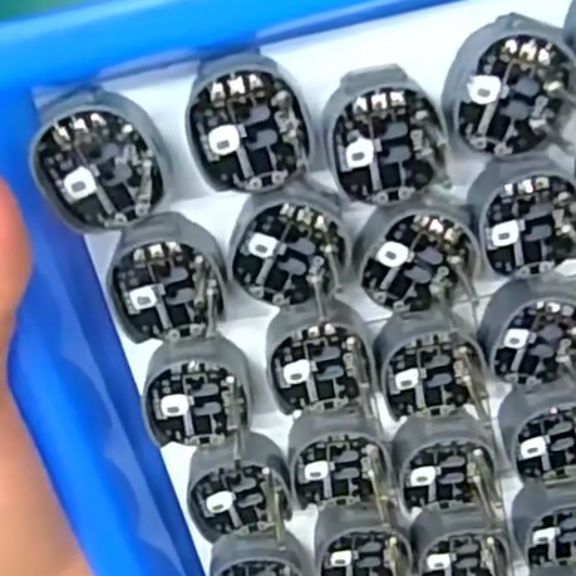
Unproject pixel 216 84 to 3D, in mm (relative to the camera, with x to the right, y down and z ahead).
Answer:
(-14, -42, 182)

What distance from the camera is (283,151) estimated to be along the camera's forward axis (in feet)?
0.618

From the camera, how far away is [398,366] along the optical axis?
8.27 inches

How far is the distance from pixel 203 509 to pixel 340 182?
0.092 metres

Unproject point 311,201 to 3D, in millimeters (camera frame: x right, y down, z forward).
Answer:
(5, -19, 192)

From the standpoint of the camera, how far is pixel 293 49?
192 mm

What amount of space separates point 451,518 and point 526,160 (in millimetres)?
98

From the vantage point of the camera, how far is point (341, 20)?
185mm

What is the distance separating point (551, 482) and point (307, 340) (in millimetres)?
79

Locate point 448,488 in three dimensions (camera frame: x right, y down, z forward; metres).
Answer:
(0.042, 0.053, 0.226)

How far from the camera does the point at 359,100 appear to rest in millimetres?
185

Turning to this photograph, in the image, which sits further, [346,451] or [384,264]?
[346,451]

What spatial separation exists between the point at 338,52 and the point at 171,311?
6.9cm

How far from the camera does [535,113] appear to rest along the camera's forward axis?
0.613ft

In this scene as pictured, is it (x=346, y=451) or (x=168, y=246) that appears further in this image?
(x=346, y=451)

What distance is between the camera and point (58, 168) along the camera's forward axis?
187mm

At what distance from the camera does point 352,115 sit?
18.6 cm

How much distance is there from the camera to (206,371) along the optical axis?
0.682ft

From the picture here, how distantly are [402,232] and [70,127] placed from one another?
0.074 m

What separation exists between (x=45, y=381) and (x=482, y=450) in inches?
4.25
